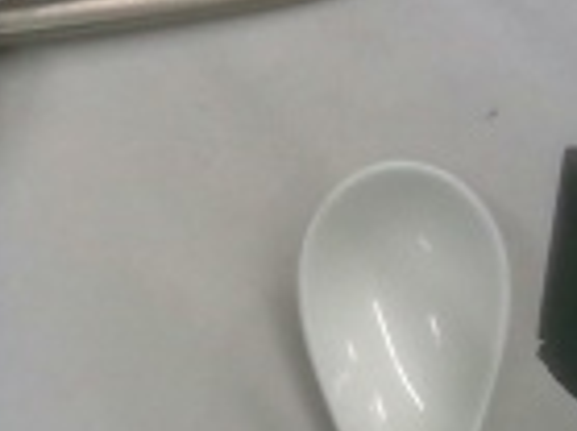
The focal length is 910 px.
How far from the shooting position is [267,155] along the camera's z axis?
218mm

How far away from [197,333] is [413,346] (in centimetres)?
4.7

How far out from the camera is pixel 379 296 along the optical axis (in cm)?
19.9

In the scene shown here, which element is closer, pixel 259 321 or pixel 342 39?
pixel 259 321

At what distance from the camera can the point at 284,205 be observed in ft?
0.70

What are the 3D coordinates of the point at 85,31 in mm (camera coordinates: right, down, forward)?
(-53, -48, 226)

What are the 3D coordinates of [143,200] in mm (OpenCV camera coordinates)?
(-35, -4, 214)

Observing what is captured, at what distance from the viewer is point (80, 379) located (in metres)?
0.20

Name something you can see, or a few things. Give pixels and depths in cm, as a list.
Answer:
- white spoon (400, 329): 20.1 cm

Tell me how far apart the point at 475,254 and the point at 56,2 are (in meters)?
0.12

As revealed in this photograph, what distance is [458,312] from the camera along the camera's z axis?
0.647 ft

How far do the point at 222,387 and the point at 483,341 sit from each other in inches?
2.19

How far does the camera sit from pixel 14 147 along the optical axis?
21.9 centimetres

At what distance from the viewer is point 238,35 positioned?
0.23m

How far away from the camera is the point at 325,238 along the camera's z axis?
0.20m
